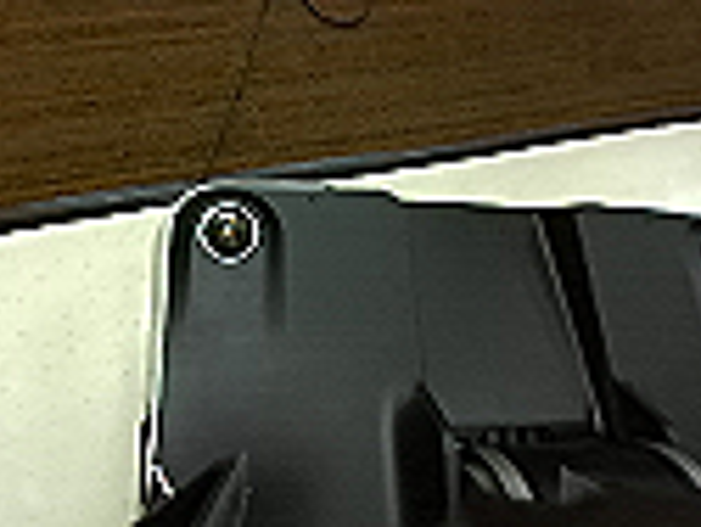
Could you figure out which of the surface at (8,496) and the surface at (490,75) is farther away?
the surface at (490,75)
How far is it from the surface at (103,344) over to the surface at (47,361)? Roughly is fine.
around 3 in
Which is farther from the spot the photo was taken from, the surface at (103,344) or the surface at (350,484)?
the surface at (103,344)
distance camera the surface at (47,361)
Roughly is fine.
around 24 in
Looking at this photo, is the surface at (670,462) or the surface at (70,417) farther from where the picture was taken?
the surface at (70,417)
Straight-line distance, the surface at (8,496) to the surface at (350,484)? Roughly is fine.
around 18 in
Measure how far the surface at (490,75) and the surface at (70,417) are from each other. Roughly is fine.
around 33 in
